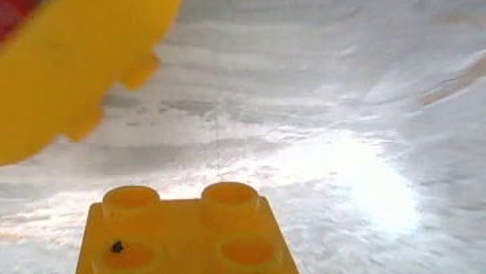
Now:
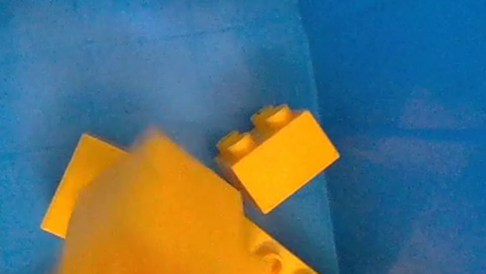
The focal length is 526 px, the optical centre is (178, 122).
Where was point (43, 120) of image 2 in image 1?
out of view
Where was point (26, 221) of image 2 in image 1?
out of view
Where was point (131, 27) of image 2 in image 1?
out of view
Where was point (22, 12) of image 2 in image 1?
out of view
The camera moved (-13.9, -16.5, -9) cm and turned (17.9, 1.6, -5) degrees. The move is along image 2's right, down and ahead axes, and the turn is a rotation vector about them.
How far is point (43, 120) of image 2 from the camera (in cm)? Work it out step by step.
Same point in image 1: out of view, so can't triangulate
Depth ≈ 19.0 cm
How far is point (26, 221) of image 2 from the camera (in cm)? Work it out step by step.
Same point in image 1: out of view, so can't triangulate
Depth ≈ 18.9 cm
